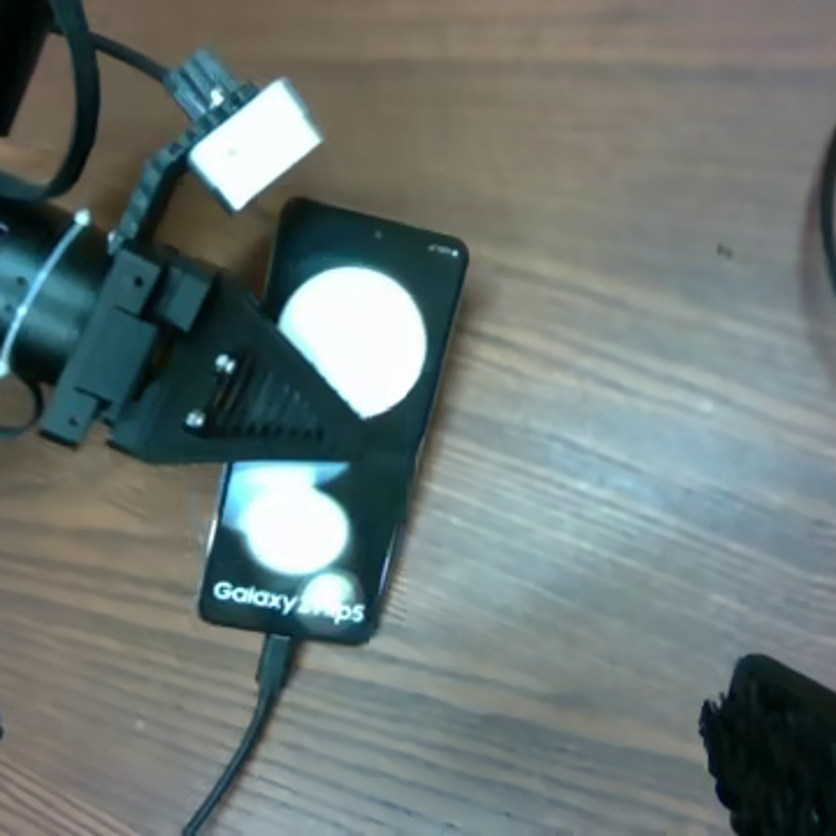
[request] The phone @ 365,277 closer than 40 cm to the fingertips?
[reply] Yes.
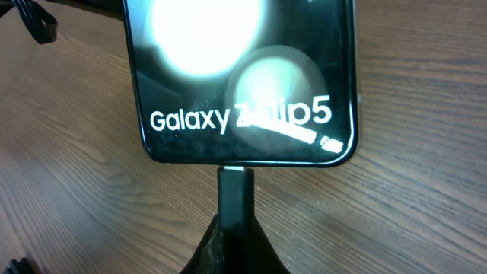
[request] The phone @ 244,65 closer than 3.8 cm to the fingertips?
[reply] No.
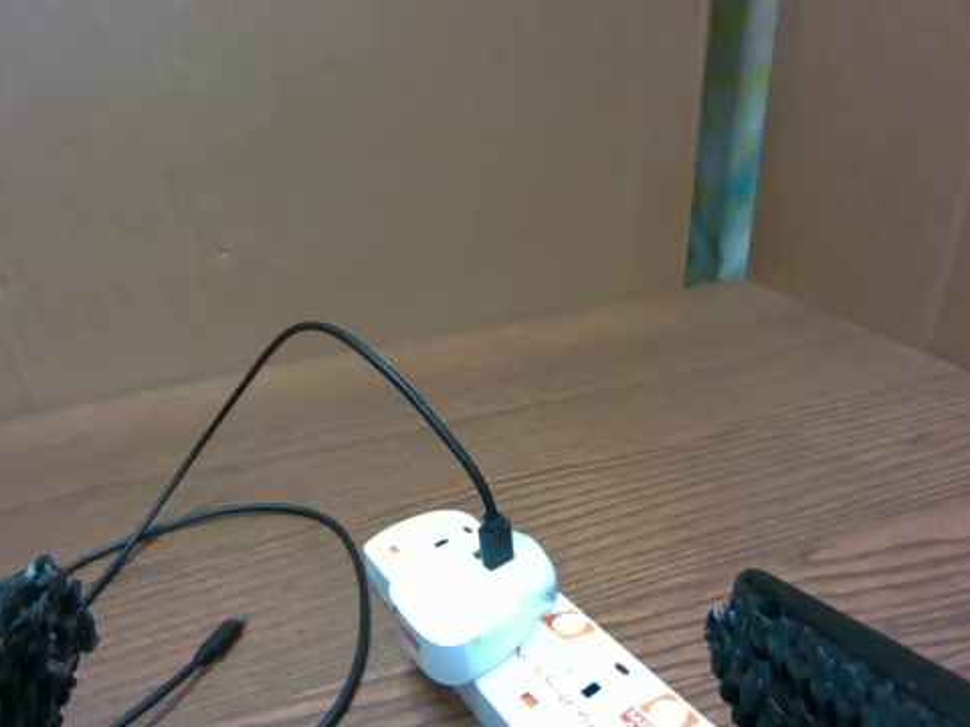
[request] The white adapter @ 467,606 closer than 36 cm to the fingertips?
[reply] Yes.
